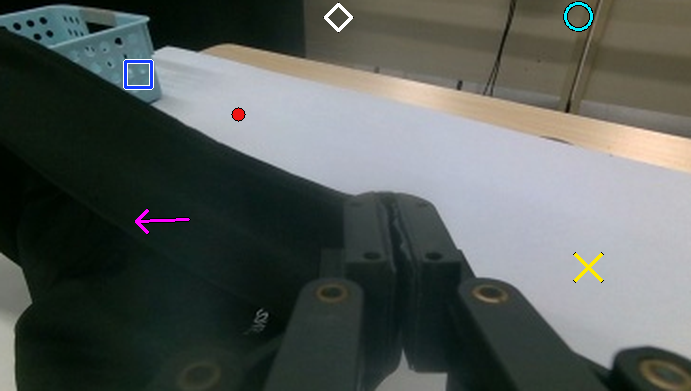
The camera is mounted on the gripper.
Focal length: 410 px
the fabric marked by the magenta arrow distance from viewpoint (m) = 0.170
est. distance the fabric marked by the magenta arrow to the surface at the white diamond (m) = 1.611
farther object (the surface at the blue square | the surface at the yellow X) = surface at the blue square
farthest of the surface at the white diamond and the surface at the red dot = surface at the white diamond
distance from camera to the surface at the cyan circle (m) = 1.195
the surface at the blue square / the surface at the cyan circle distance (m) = 1.245
